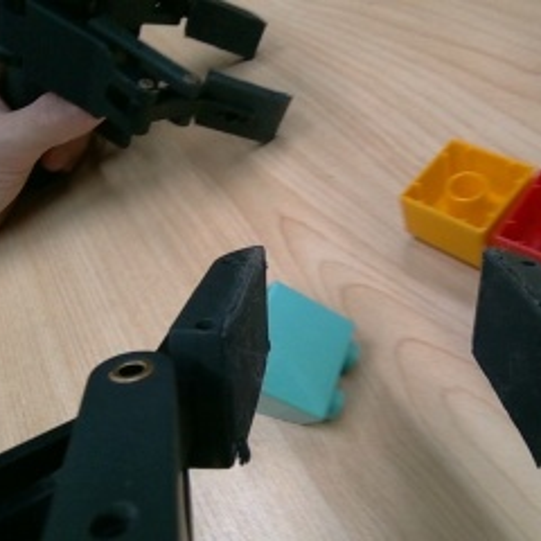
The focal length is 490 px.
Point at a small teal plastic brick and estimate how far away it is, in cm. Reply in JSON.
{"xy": [314, 352], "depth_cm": 13.9}
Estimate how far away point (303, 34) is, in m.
0.28
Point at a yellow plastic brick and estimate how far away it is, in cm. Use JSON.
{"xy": [465, 190], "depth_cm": 16.4}
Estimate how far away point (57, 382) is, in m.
0.18
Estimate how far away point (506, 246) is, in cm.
14.3
